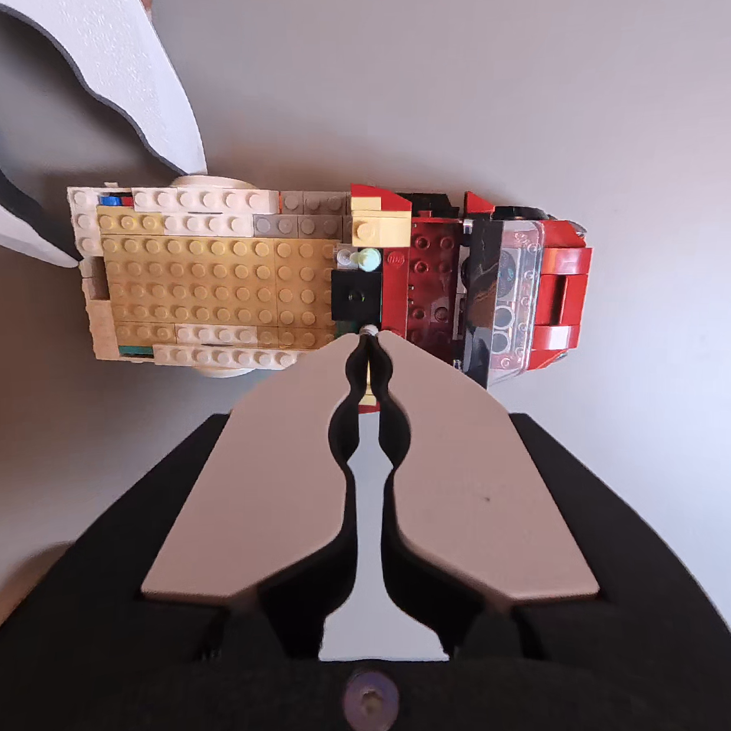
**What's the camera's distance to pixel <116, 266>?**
The scene depth at pixel <116, 266> is 6.9 inches.

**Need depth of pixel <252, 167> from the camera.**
Relative to the camera, pixel <252, 167> sits at a depth of 7.1 inches.

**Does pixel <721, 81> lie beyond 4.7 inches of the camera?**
Yes

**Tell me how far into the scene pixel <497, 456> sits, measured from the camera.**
Measured from the camera, pixel <497, 456> is 3.4 inches away.

